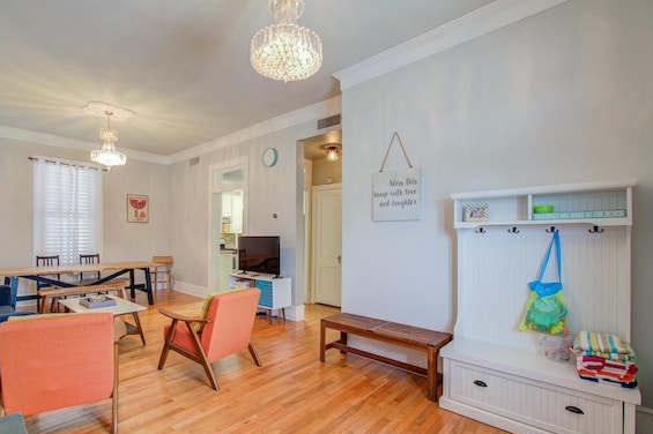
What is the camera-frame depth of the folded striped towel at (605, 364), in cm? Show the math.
Edge pixels: (575, 363), (637, 372)
Real size parallel to the image plane ≈ 35.6 cm
Apparent size = √((637 - 575)² + (372 - 363)²) = 63 px
Focal length ≈ 330 px
Depth = focal length · real size / apparent size = 330 · 35.6 / 63 = 186.5 cm
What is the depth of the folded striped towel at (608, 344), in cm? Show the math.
Edge pixels: (573, 342), (634, 352)
Real size parallel to the image plane ≈ 37.2 cm
Apparent size = √((634 - 573)² + (352 - 342)²) = 62 px
Depth = focal length · real size / apparent size = 330 · 37.2 / 62 = 198.0 cm
